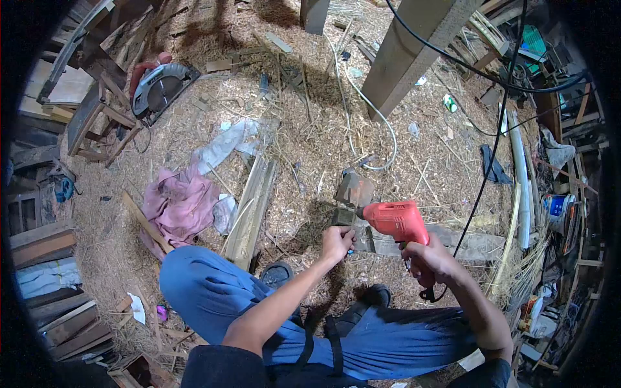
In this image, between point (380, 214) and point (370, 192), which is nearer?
point (380, 214)

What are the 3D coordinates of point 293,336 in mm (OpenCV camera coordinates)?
(-40, 311, 362)

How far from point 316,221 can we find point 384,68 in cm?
47.6

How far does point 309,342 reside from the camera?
378 millimetres

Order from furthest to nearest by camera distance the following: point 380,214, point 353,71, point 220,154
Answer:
point 353,71
point 220,154
point 380,214

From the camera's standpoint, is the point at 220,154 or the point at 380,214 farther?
the point at 220,154

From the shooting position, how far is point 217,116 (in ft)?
1.963

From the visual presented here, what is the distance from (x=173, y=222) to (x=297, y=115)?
0.516 meters

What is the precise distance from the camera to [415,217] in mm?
325

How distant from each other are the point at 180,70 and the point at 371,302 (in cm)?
106.5

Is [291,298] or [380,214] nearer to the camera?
[291,298]

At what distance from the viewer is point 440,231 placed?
559 millimetres

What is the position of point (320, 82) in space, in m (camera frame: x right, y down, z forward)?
(0.031, -0.400, 0.614)

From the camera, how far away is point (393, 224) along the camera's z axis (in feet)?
1.156

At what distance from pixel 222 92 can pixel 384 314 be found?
0.905 m

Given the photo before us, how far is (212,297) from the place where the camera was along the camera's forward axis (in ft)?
0.810

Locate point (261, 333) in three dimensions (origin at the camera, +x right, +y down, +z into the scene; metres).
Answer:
(-0.077, 0.209, 0.244)

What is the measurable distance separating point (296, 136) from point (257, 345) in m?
0.545

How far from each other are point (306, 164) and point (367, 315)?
1.632ft

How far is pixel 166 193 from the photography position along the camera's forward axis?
0.516 meters

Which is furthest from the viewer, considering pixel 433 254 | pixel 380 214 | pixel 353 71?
pixel 353 71

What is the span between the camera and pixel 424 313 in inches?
15.66

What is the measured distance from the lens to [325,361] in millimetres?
342
